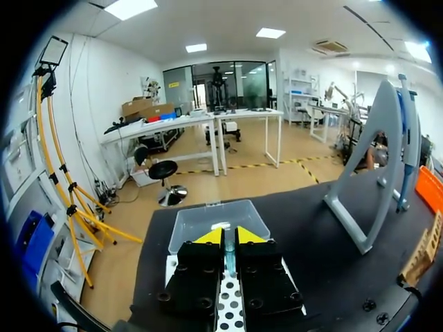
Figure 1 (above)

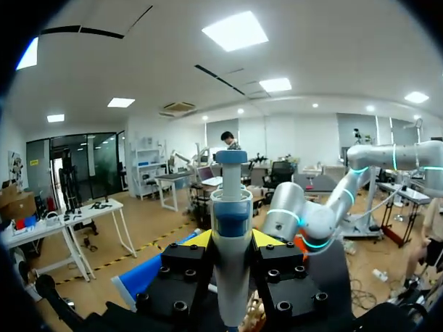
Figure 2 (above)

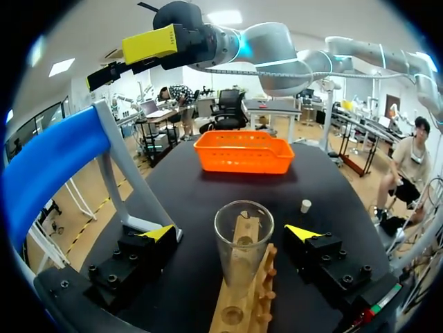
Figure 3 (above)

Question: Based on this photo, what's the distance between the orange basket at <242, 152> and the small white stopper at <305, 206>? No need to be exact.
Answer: Approx. 0.2m.

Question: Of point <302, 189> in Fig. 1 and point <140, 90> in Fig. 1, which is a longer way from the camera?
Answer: Point <140, 90> in Fig. 1.

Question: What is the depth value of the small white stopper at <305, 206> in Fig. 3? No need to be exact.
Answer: Approx. 0.3m.

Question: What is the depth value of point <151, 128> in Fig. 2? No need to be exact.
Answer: Approx. 4.7m.

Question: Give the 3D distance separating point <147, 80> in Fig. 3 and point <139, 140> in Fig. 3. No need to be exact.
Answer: Approx. 4.0m.

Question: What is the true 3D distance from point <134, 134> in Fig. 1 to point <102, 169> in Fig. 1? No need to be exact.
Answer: Approx. 0.9m.

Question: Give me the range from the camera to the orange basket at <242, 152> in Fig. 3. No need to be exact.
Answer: Approx. 0.4m.

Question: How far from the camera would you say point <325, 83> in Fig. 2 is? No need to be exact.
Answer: Approx. 2.3m.

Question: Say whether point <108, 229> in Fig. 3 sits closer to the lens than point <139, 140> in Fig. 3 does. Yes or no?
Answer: Yes.

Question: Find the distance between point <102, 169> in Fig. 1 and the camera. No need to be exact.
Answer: Approx. 1.6m.

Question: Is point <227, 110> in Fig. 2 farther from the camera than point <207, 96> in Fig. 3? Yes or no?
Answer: Yes.

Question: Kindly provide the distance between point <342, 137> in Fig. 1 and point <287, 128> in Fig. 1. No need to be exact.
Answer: Approx. 1.6m.

